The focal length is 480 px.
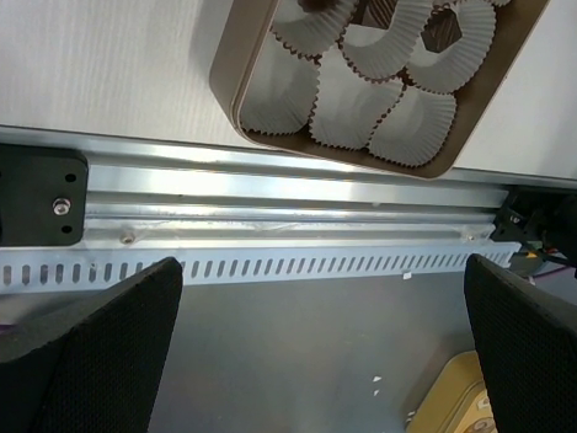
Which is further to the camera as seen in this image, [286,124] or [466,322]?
[466,322]

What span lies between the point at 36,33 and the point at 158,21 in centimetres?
6.5

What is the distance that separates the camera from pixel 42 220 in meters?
0.326

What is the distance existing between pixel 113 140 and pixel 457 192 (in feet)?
1.066

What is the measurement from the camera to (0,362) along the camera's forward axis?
7.1 cm

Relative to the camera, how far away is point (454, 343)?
65.5 centimetres

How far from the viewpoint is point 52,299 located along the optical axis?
0.374 m

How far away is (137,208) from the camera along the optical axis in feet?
1.163

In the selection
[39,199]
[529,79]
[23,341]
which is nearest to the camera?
[23,341]

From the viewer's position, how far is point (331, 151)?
33.9 cm

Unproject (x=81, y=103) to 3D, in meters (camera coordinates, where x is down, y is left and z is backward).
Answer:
(-0.069, 0.125, -0.299)

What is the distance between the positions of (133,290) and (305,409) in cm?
53.8

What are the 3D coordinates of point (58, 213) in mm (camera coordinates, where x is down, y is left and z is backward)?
(-2, 151, -327)

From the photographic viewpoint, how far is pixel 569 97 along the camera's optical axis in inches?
17.91

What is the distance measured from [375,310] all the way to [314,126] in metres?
0.274

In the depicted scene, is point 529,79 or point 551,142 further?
point 551,142

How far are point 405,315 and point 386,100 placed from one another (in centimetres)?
30.5

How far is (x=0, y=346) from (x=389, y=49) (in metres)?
0.308

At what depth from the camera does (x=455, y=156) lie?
1.184 feet

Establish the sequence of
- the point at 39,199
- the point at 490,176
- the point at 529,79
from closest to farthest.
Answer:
the point at 39,199
the point at 529,79
the point at 490,176

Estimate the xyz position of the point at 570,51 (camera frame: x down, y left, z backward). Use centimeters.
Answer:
(-15.2, -26.0, -41.8)

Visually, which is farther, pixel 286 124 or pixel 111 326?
pixel 286 124

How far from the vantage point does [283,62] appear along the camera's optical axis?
0.320 m
